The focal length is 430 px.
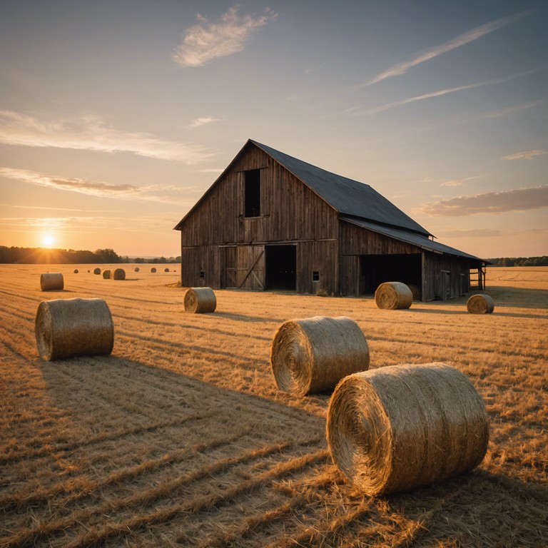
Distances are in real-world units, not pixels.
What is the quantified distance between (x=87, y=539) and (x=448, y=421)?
3.23 meters

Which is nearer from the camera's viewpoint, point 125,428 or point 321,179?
point 125,428

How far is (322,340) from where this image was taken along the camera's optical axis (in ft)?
23.6

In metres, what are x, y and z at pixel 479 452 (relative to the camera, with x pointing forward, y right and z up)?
(4.25, 2.02, -1.75)

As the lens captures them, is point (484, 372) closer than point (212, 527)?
No

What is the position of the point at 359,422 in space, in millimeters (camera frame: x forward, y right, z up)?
(4324, 854, -1483)

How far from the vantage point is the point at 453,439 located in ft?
13.4

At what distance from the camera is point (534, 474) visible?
14.1 ft

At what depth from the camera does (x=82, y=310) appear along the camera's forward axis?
958 cm

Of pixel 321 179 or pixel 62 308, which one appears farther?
pixel 321 179

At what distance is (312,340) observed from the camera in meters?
7.09

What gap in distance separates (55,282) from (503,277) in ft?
159

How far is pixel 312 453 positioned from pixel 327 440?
0.40 meters

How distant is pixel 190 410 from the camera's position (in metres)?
6.04

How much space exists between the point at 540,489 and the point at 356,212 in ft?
78.5

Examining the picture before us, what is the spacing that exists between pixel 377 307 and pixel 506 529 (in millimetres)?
16083

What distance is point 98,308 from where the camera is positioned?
972cm

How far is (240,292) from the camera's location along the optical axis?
2786 centimetres

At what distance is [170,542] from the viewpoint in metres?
3.25

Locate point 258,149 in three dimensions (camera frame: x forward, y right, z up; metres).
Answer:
(28.09, -1.00, 8.10)

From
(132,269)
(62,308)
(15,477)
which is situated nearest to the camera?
(15,477)

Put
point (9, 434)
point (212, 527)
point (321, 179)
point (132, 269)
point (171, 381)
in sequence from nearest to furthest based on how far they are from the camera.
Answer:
point (212, 527)
point (9, 434)
point (171, 381)
point (321, 179)
point (132, 269)

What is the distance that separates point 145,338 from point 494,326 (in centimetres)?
1039
